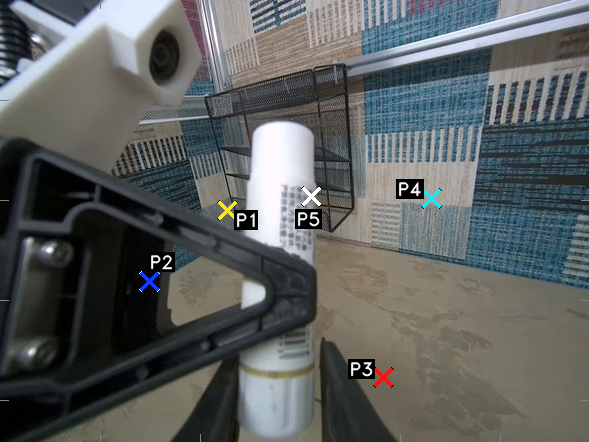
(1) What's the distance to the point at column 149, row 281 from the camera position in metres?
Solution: 0.096
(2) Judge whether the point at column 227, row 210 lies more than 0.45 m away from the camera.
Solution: Yep
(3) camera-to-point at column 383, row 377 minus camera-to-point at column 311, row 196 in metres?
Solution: 0.247
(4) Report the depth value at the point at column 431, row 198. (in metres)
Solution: 0.548
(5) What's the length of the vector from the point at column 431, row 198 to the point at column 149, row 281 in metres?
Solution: 0.575
